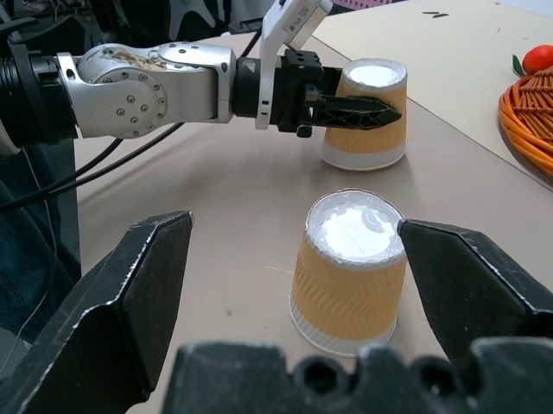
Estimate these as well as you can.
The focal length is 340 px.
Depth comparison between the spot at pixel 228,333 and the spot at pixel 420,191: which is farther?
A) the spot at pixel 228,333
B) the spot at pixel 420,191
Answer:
B
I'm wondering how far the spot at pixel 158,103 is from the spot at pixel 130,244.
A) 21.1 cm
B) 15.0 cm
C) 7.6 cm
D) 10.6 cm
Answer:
A
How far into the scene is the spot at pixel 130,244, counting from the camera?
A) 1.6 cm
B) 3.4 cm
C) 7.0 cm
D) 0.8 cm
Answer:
C
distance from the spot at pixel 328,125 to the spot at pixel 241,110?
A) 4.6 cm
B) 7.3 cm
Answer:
B
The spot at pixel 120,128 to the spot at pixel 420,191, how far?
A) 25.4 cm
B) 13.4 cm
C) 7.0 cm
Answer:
A
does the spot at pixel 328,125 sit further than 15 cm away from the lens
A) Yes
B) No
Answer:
A
